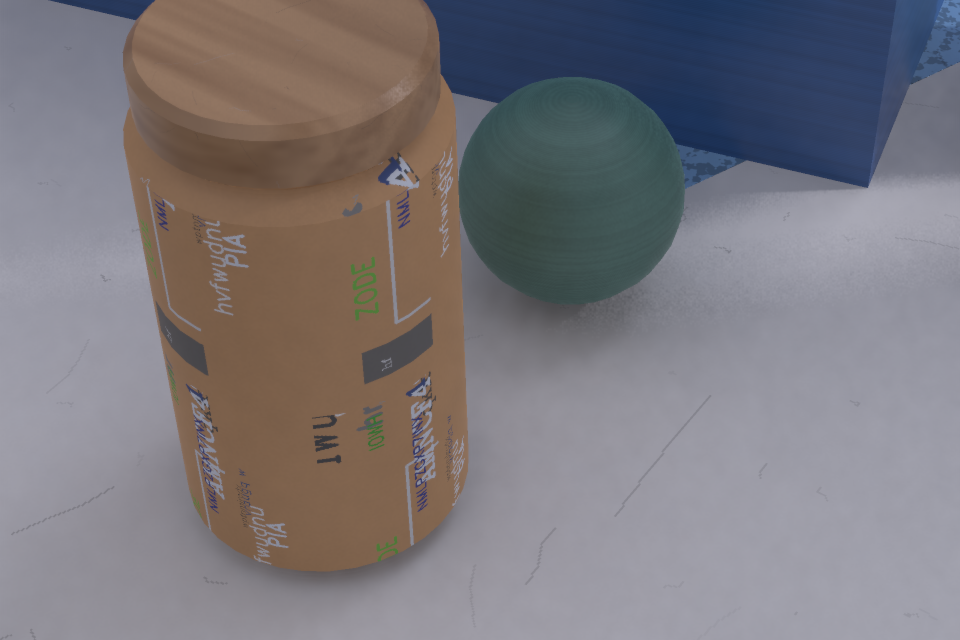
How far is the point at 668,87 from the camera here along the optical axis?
0.524 metres

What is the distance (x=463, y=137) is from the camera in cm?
54.1

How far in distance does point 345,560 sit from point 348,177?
0.335 feet

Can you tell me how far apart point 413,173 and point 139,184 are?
0.173ft

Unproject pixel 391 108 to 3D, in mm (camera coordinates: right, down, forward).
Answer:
(-16, -38, 348)

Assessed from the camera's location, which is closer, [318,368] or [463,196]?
[318,368]

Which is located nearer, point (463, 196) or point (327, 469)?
point (327, 469)

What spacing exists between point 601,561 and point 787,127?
15.0 centimetres

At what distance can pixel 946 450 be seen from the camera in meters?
0.451

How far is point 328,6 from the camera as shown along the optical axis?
14.49 inches

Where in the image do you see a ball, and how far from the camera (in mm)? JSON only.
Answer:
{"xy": [571, 190], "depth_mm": 450}

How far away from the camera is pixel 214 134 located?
0.343 meters

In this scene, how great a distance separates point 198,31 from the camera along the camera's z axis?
36.3 centimetres

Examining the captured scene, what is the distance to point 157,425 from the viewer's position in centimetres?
46.2

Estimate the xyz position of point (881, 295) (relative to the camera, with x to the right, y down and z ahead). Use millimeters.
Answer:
(103, -6, 490)

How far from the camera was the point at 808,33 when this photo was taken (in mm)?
495
